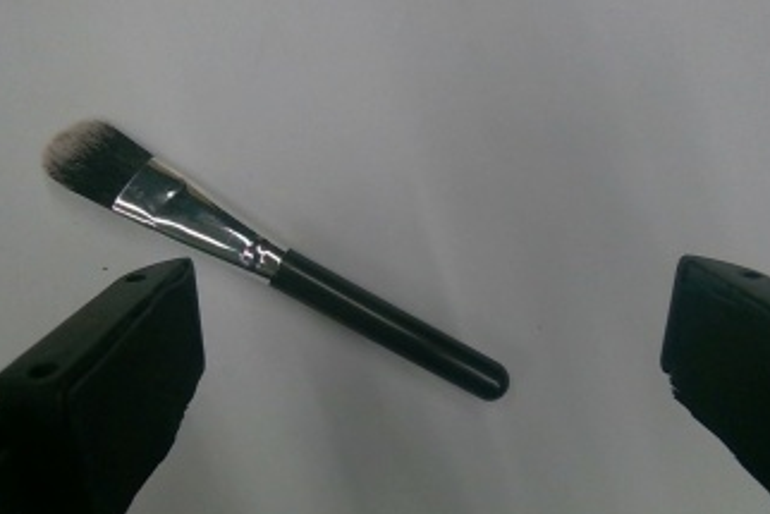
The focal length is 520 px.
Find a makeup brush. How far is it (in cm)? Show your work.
Position in the image: (99, 163)
Opposite edges: (53, 138), (499, 364)
Span in the image = √((499 − 53)² + (364 − 138)²) = 500 px
True span ≈ 13.9 cm
Distance = focal length × true span ÷ span in the image = 520 × 13.9 ÷ 500 = 14.5 cm
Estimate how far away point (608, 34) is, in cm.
15.9
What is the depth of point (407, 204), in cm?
15.4
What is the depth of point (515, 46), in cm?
15.6
